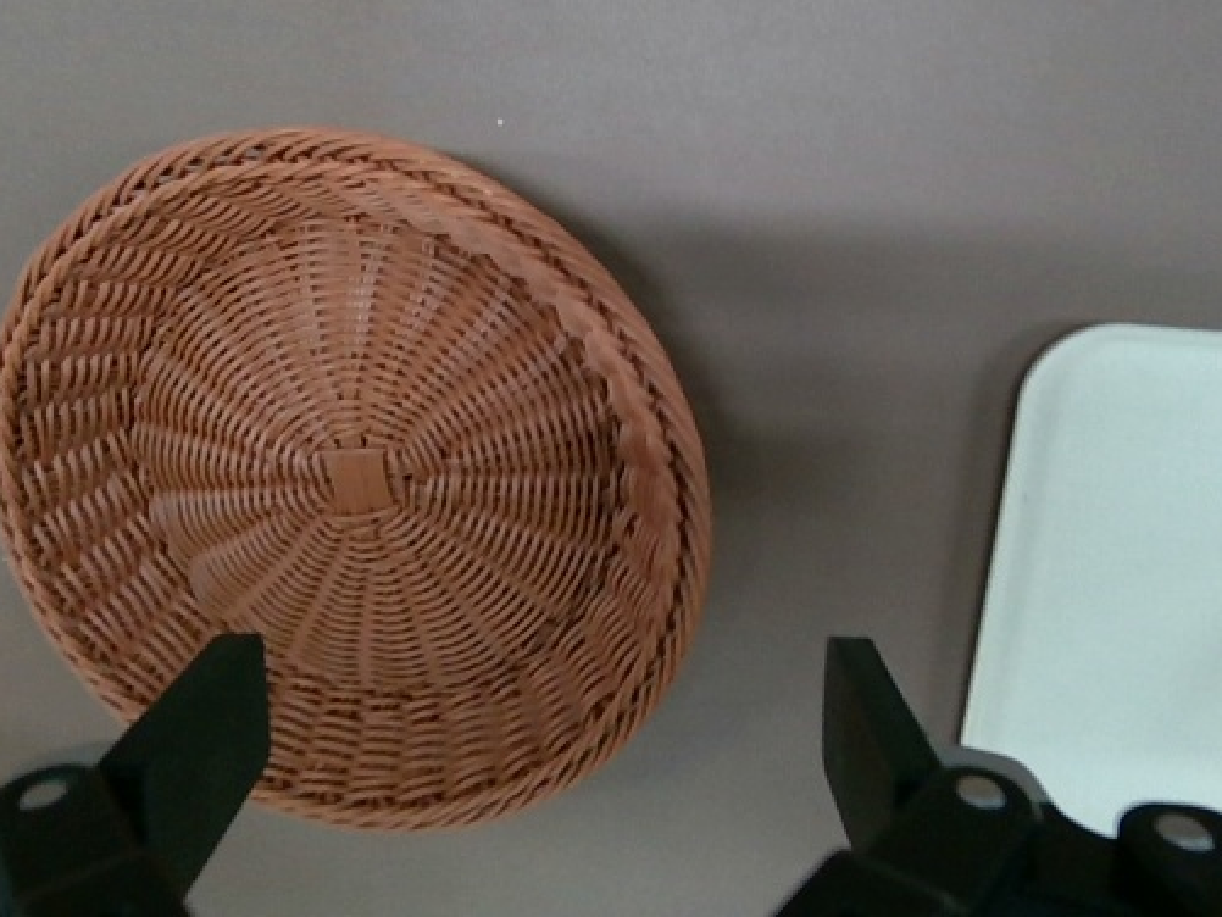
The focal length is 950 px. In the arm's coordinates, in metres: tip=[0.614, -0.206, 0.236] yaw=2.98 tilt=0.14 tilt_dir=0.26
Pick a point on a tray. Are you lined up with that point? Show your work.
Tray: at (1203, 552)
Where the gripper would land: (648, 385)
Gap right in the picture ≈ 0.220 m
Gap up in the picture ≈ -0.081 m
Picture right, in the arm's axes = (cos(yaw), sin(yaw)) = (cos(2.98), sin(2.98)) = (-0.987, 0.161)
Picture up, in the arm's axes = (-sin(yaw), cos(yaw)) = (-0.161, -0.987)
Move = gap right × picture right + gap up × picture up = 0.220 × (-0.987, 0.161) + (-0.081) × (-0.161, -0.987) = (-0.204, 0.115) m
Target = tip + move = (0.614, -0.206) + (-0.204, 0.115) = (0.410, -0.091) m
Distance to move = √((-0.204)² + 0.115²) = 0.234 m
Lined up (within 0.02 m)? 0.234 ≥ 0.02, so no
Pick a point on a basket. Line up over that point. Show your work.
Basket: at (342, 469)
Where the gripper would land: (648, 385)
Gap right in the picture ≈ -0.134 m
Gap up in the picture ≈ -0.051 m
Picture right, in the arm's axes = (cos(yaw), sin(yaw)) = (cos(2.98), sin(2.98)) = (-0.987, 0.161)
Picture up, in the arm's axes = (-sin(yaw), cos(yaw)) = (-0.161, -0.987)
Move = gap right × picture right + gap up × picture up = -0.134 × (-0.987, 0.161) + (-0.051) × (-0.161, -0.987) = (0.140, 0.029) m
Target = tip + move = (0.614, -0.206) + (0.140, 0.029) = (0.754, -0.177) m
Distance to move = √(0.140² + 0.029²) = 0.143 m
Already lined up (within 0.02 m)? 0.143 ≥ 0.02, so no
